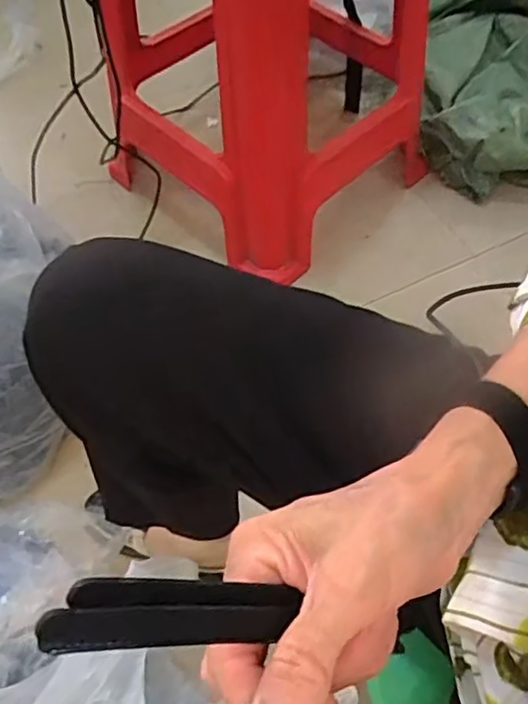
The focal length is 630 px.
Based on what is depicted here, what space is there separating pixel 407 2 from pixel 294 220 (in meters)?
0.32

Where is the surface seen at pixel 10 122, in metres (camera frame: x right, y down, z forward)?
(-0.474, -0.432, 1.249)

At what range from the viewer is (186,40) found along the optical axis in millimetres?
1051

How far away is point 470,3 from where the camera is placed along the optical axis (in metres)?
1.19

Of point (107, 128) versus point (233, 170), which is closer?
point (233, 170)

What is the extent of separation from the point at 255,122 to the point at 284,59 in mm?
81

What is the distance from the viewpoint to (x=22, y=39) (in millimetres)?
1226

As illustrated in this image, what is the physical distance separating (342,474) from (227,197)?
0.55 m

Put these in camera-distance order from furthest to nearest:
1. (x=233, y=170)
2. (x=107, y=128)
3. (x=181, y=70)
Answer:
(x=181, y=70) > (x=107, y=128) > (x=233, y=170)

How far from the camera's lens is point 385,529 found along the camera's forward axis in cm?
21.7

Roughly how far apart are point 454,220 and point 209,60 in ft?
1.66

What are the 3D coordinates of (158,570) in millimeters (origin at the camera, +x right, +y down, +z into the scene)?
(-98, 206, 596)

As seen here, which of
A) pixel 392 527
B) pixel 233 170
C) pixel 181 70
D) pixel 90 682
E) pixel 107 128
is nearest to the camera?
pixel 392 527

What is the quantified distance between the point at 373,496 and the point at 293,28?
0.66 m

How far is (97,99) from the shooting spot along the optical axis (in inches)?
35.68

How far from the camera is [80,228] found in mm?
1113

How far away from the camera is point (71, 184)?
41.46 inches

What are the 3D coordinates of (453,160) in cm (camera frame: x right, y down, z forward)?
(32.2, -32.2, 106.6)

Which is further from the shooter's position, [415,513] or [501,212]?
[501,212]

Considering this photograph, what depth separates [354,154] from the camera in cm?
89.1

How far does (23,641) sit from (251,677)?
548mm

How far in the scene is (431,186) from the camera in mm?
1064

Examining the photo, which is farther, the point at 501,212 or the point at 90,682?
the point at 501,212
